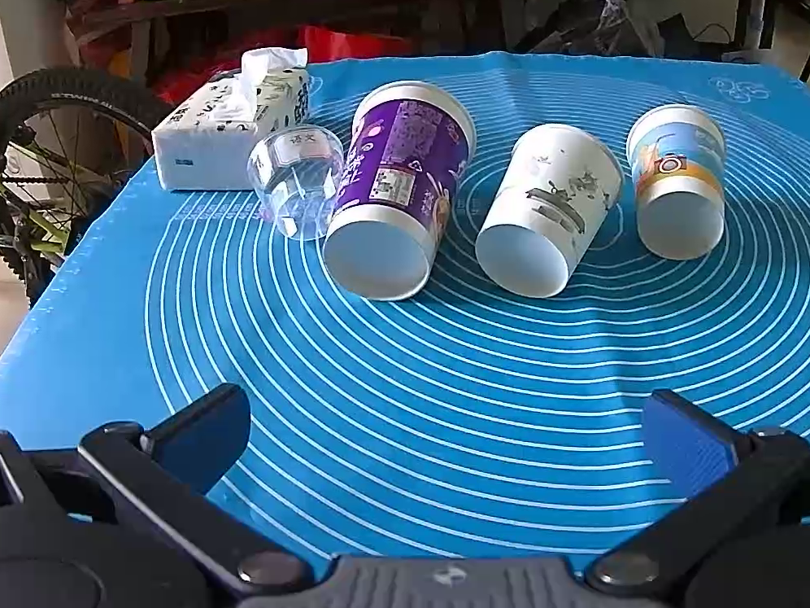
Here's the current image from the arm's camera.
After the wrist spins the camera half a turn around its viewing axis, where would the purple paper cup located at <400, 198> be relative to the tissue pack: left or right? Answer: Left.
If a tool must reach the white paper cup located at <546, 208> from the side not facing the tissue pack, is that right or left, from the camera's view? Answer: Right.
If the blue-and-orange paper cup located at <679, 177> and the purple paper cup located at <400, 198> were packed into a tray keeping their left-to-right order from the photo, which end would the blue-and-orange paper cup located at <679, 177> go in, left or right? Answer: Right.
